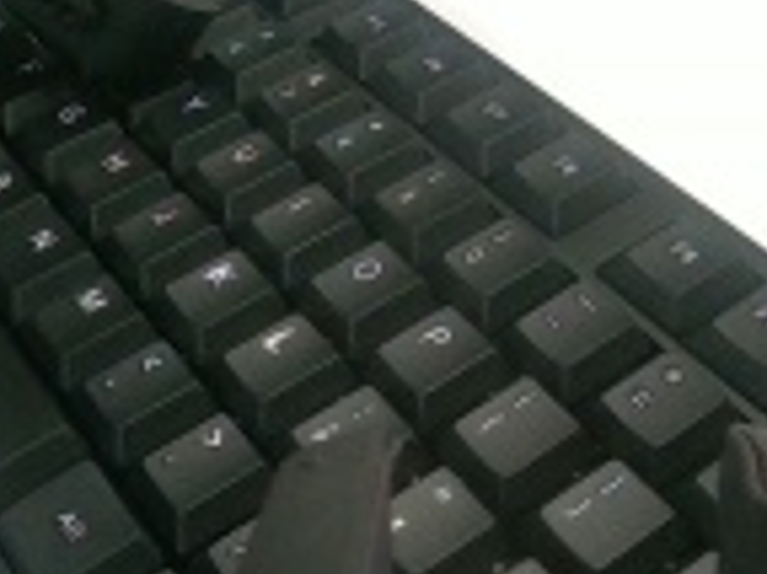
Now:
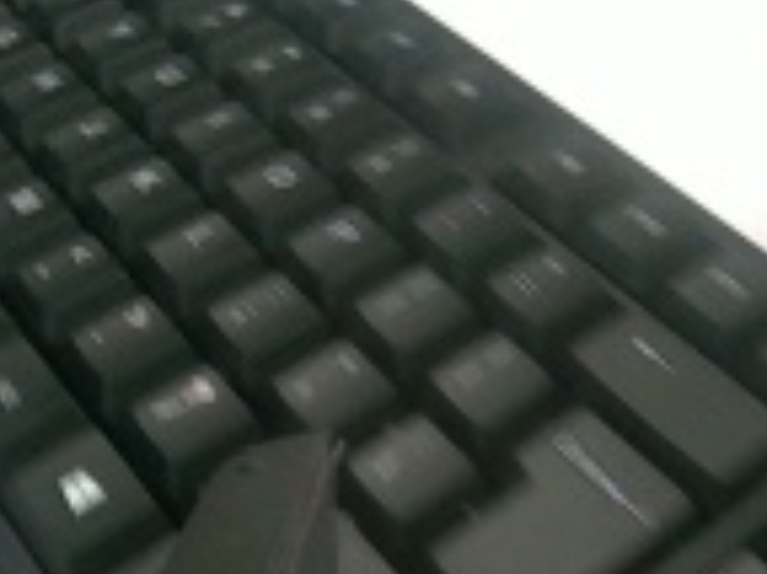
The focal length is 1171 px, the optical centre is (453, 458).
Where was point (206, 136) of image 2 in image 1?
[286, 224]
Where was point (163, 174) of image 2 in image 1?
[241, 268]
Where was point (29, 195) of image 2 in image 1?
[97, 294]
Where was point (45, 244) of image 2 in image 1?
[113, 350]
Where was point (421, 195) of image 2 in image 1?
[519, 290]
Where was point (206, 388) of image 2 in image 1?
hidden
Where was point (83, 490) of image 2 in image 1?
out of view
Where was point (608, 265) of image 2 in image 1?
[732, 371]
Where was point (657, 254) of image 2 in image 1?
out of view
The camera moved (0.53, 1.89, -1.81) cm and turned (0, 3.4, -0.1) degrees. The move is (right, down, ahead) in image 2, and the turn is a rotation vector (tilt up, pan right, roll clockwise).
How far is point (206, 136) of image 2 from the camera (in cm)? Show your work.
Match in image 1: (286, 224)
Lens distortion: small
Without the rotation = (286, 224) rotated by (0, -3.4, 0.1) degrees = (215, 221)
Parallax in y = 221 - 136 = 85 px
Pixels from centre = 221 - 458 = -237 px
Depth = (focal length * move down - pixels from centre * move ahead) / parallax = (1171 * 1.89 - (-237) * (-1.81)) / 85 = (2213.19 - 428.97) / 85 = 1784.22 / 85 = 21.0 cm
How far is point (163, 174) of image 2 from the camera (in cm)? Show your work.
Match in image 1: (241, 268)
Lens distortion: small
Without the rotation = (241, 268) rotated by (0, -3.4, 0.1) degrees = (169, 265)
Parallax in y = 265 - 174 = 91 px
Pixels from centre = 265 - 458 = -193 px
Depth = (focal length * move down - pixels from centre * move ahead) / parallax = (1171 * 1.89 - (-193) * (-1.81)) / 91 = (2213.19 - 349.33) / 91 = 1863.86 / 91 = 20.5 cm
